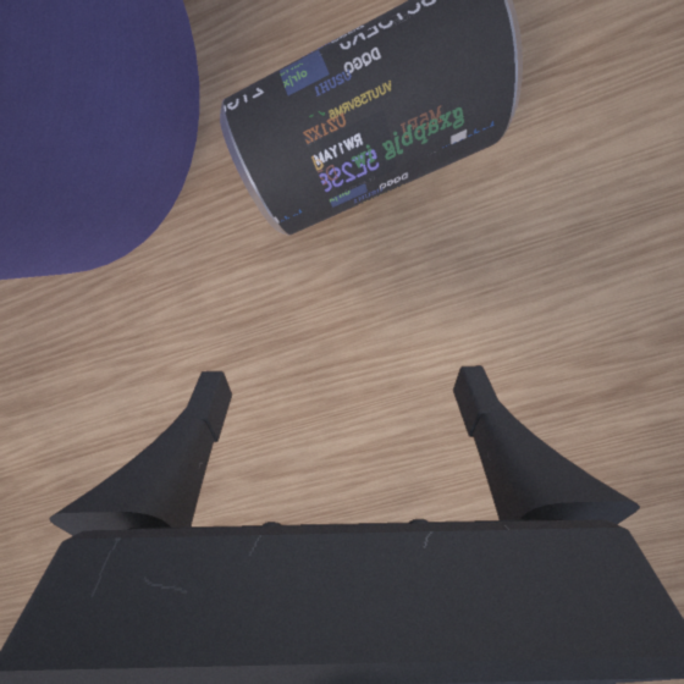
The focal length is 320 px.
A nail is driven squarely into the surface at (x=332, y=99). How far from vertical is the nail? 6°
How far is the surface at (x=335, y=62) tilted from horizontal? 28°
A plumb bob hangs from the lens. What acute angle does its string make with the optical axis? 16°
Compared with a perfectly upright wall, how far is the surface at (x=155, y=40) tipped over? 0°
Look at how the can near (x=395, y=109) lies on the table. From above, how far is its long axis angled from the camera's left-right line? 22°
